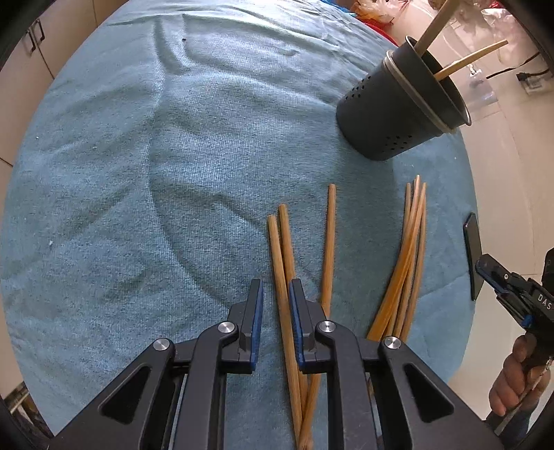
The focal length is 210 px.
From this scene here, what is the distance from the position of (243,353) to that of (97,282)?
105 mm

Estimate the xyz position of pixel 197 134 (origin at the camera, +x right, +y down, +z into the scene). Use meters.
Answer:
(-0.053, -0.066, 0.128)

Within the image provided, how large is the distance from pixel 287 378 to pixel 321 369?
0.09 meters

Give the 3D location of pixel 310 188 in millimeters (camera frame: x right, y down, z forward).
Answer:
(26, -31, 155)

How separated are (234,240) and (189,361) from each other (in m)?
0.08

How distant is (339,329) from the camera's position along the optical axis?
71mm

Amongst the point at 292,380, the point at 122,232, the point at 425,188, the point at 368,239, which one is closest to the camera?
the point at 122,232

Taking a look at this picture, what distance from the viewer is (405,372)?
0.05 m

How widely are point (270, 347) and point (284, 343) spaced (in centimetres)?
1.0

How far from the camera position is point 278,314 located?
137 millimetres

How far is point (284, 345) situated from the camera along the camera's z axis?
0.13m

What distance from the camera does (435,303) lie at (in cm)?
21.2

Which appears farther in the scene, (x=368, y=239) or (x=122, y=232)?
(x=368, y=239)

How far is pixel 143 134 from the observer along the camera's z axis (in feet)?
0.38

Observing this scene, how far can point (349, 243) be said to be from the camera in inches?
6.45

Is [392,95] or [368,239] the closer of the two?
[392,95]

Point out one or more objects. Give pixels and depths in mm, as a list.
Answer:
- holder (398, 111): 126 mm

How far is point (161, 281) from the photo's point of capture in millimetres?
113
